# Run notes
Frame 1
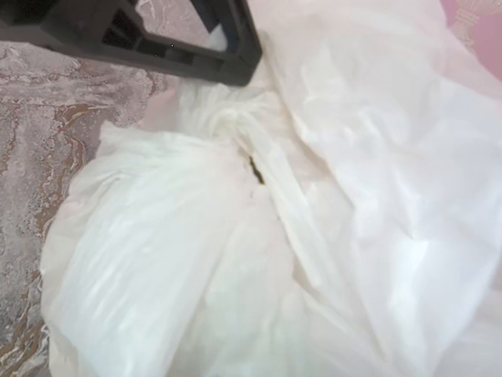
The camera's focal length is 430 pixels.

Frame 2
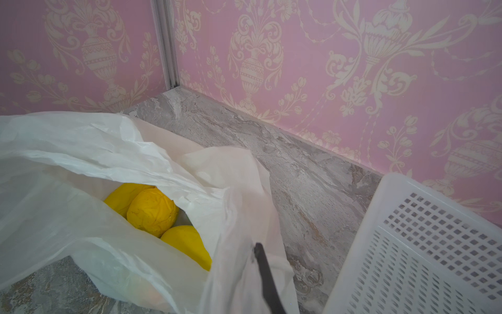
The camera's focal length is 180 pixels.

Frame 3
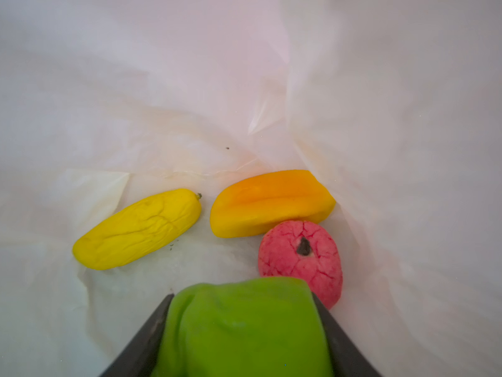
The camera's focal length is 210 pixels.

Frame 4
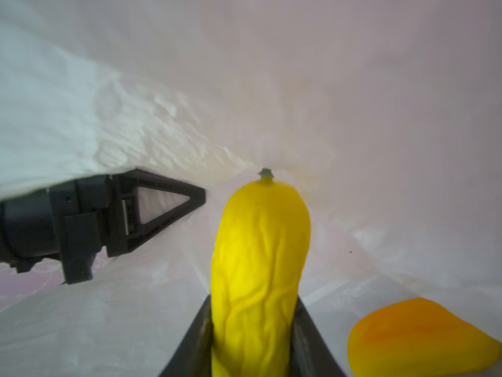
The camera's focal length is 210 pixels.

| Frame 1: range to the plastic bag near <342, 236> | 10.8 cm |
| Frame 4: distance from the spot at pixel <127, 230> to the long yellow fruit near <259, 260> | 14.8 cm |
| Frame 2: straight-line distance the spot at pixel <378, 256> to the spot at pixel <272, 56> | 47.3 cm |
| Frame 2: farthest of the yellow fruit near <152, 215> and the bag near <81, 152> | the yellow fruit |
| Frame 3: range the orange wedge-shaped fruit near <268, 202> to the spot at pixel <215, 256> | 7.9 cm |
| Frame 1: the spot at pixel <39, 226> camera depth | 24.7 cm |
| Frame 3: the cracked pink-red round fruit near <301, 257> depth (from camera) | 16.0 cm |
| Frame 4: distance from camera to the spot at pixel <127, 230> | 17.1 cm |
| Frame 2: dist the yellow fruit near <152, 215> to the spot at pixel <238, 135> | 29.8 cm |
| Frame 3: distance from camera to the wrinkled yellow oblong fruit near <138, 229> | 19.7 cm |
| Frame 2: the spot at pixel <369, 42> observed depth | 36.4 cm |
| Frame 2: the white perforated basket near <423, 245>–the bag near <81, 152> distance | 51.5 cm |
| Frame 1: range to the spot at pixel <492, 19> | 50.0 cm |
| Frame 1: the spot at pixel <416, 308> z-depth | 10.5 cm |
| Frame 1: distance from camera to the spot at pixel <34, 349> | 20.4 cm |
